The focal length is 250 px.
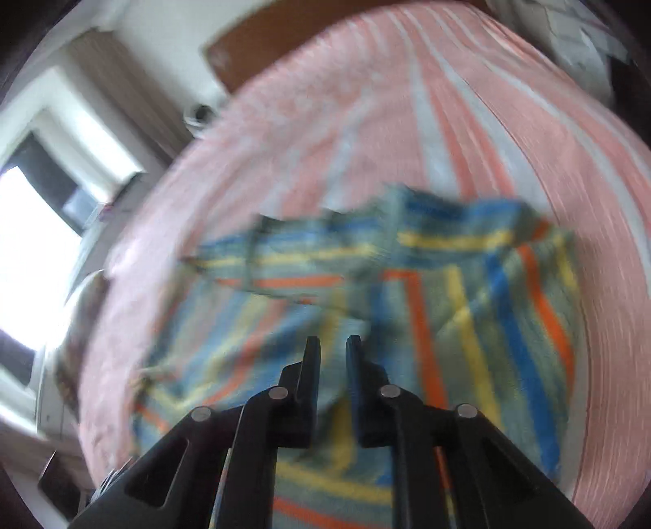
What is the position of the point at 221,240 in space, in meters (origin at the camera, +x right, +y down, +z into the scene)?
(-0.144, -0.052, 0.309)

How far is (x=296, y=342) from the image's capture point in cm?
17.6

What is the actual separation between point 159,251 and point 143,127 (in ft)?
6.459

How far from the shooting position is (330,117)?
1.318ft

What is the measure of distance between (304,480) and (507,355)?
0.456 ft

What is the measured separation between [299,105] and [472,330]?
0.664m

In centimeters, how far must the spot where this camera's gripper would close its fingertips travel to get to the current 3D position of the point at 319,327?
4.6

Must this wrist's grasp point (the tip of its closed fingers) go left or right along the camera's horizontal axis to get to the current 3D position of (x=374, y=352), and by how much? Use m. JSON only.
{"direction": "right", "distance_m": 0.026}

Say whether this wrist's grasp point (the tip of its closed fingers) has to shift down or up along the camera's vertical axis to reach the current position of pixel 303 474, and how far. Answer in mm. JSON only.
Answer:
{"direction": "down", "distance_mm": 83}

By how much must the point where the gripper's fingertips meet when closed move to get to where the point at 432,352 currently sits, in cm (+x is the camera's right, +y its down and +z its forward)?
(5.7, 0.5, 0.1)

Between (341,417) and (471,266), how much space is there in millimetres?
123

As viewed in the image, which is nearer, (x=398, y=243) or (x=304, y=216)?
(x=398, y=243)

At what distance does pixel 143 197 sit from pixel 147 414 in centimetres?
212.5

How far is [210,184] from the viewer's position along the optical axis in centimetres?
45.7

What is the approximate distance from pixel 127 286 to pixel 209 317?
0.354 metres

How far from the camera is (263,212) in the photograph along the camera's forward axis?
301 mm

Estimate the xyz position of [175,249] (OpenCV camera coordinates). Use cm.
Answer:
(-26.0, -5.1, 36.5)

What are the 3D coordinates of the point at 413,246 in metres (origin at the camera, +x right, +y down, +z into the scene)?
(0.060, -0.024, 0.173)

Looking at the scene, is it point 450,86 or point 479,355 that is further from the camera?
point 450,86

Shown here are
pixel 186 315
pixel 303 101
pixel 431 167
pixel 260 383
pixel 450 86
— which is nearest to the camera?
pixel 260 383

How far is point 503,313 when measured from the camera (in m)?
0.119

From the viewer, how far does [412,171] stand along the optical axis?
228 millimetres

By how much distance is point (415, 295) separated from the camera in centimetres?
15.3

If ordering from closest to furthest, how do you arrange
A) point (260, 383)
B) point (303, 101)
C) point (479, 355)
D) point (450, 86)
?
1. point (479, 355)
2. point (260, 383)
3. point (450, 86)
4. point (303, 101)

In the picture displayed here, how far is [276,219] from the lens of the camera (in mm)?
279

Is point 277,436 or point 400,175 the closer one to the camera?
point 277,436

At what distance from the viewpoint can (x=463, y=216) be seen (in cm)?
16.3
